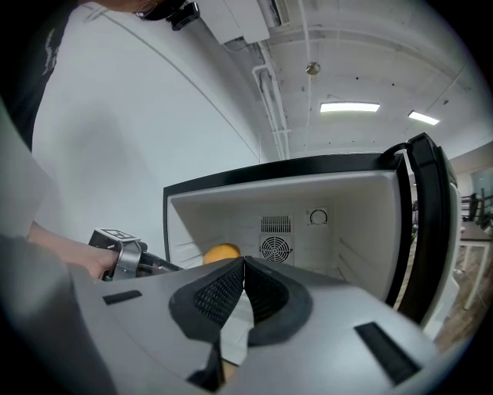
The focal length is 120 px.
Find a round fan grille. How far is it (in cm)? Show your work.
Location: (275, 249)
Edges: (261, 249), (290, 249)
Apparent size = 290 - 261 = 29 px
Real size ≈ 8.0 cm
Depth = focal length × real size / apparent size = 120 × 8.0 / 29 = 33.1 cm
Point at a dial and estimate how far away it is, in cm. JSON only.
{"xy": [317, 217], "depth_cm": 27.0}
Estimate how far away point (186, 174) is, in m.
0.603
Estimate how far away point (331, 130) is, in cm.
261.8
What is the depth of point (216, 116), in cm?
88.3
